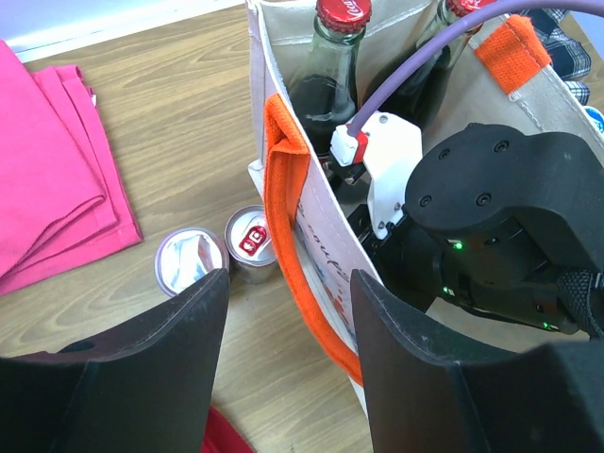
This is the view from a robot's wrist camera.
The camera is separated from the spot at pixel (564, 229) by 14 centimeters.
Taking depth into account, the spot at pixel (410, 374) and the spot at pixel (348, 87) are 21 centimeters apart.
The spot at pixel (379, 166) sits 23 centimeters from the camera.
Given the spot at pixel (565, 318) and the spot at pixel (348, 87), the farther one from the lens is the spot at pixel (348, 87).
